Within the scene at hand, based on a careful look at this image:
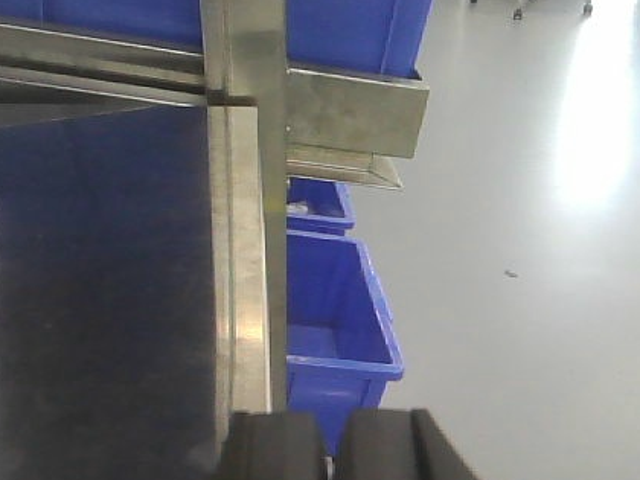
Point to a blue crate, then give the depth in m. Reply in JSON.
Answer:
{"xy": [340, 322], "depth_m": 1.193}

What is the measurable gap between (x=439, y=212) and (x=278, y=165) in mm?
1560

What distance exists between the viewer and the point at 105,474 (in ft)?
0.898

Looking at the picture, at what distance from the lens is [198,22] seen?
63.9 centimetres

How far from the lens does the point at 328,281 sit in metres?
1.166

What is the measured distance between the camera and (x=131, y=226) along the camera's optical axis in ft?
1.397

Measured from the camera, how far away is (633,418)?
142.0 centimetres

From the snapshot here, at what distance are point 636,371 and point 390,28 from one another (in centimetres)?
116.1

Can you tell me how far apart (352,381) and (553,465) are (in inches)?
17.26

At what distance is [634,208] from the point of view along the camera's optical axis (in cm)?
220.5

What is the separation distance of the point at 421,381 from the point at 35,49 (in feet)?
3.546

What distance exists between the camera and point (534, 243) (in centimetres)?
200.6

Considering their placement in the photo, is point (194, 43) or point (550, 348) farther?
point (550, 348)

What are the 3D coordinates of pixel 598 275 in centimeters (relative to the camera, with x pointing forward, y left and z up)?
(187.5, -69.5, -8.8)

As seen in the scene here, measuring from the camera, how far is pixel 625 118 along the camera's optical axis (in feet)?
9.391

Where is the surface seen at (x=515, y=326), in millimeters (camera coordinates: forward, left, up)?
(1676, -439, -195)

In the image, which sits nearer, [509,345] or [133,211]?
[133,211]

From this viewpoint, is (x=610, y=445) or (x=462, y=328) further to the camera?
(x=462, y=328)
